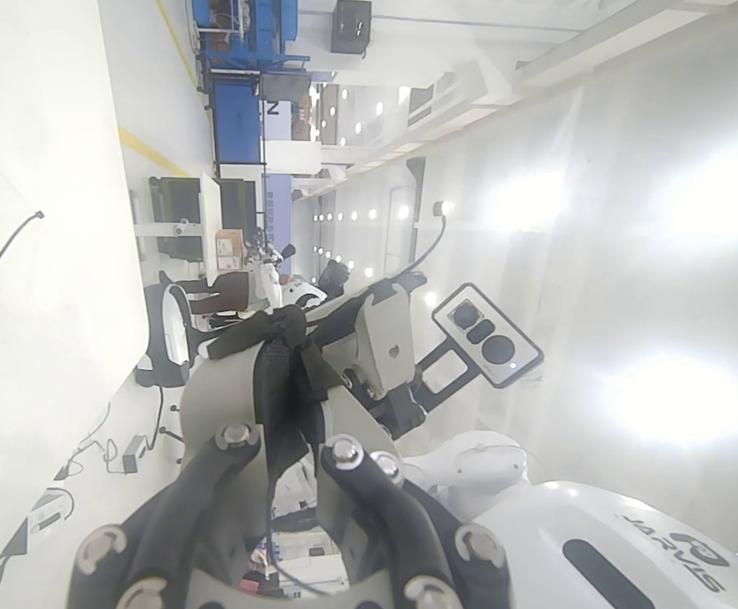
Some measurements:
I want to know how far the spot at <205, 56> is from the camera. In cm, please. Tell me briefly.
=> Measured from the camera, the spot at <205, 56> is 471.6 cm away.
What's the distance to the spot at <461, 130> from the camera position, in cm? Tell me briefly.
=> The z-distance from the camera to the spot at <461, 130> is 622.2 cm.
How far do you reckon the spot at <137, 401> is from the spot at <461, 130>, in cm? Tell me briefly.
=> A string stretched from the spot at <137, 401> to the spot at <461, 130> would measure 578.9 cm.
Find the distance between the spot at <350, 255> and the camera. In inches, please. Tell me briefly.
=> The range from the camera to the spot at <350, 255> is 274.4 in.
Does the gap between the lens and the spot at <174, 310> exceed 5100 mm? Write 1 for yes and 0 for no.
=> 0
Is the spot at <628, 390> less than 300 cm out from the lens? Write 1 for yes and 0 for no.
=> 0
